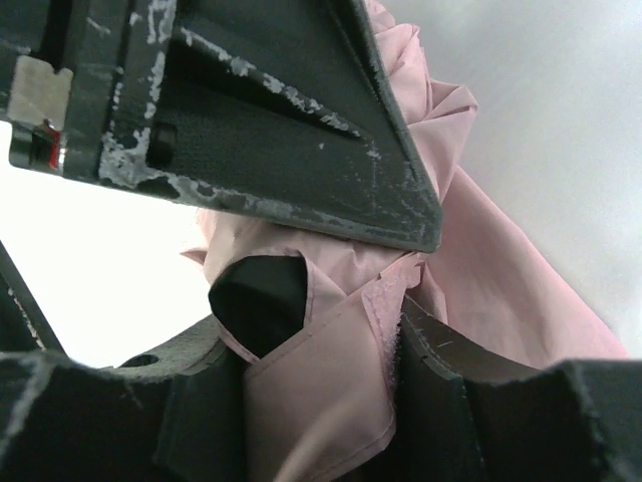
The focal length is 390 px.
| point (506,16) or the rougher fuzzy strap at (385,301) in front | rougher fuzzy strap at (385,301) |
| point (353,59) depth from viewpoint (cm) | 9.7 |
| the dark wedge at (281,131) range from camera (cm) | 9.0 |
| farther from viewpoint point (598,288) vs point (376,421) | point (598,288) |
